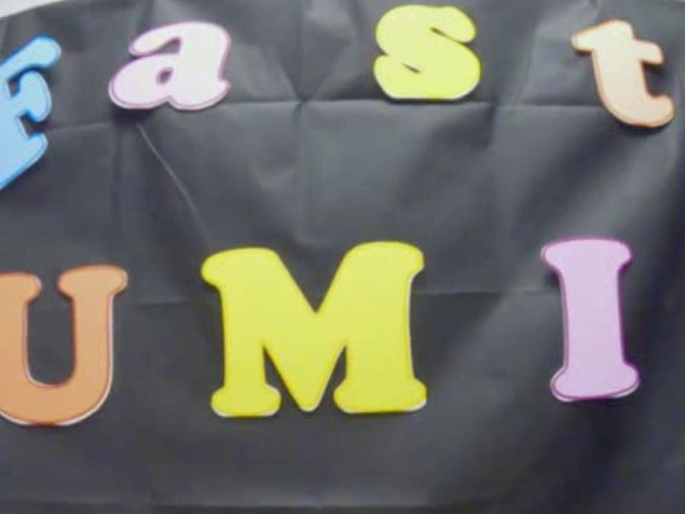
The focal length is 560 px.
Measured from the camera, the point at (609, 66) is 96.2 cm away.
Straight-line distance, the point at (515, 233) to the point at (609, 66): 48.0 cm.
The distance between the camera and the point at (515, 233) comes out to 90.4 cm.
